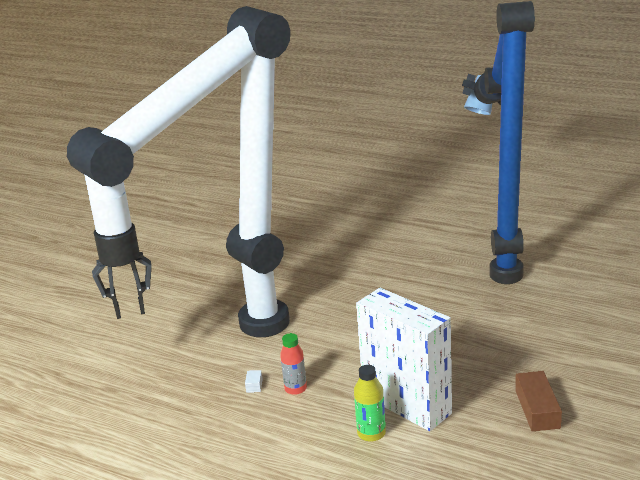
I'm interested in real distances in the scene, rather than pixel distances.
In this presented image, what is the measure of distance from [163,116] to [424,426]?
0.73m

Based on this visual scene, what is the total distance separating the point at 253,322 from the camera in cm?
200.2

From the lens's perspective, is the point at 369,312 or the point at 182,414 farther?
the point at 182,414

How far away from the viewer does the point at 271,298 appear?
2.00m

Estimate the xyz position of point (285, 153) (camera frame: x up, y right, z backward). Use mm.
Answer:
(265, -106, -2865)

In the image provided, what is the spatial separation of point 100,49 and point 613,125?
2.21 m

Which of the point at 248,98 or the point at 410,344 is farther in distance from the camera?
the point at 248,98

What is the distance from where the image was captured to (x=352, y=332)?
2.00 m

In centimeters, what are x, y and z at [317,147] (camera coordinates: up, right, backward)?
(28.5, -0.8, -288.5)

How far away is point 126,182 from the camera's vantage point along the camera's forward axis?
9.093 feet

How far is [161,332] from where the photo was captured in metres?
2.06

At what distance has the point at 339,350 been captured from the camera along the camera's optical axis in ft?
6.39

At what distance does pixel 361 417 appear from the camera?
5.495ft

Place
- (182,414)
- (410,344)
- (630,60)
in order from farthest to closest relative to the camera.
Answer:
(630,60)
(182,414)
(410,344)

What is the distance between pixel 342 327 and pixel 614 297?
59.6 centimetres

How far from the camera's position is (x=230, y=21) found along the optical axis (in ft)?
5.85

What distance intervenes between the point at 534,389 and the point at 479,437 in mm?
140

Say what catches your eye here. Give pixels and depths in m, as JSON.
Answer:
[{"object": "block", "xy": [253, 381], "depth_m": 1.841}]
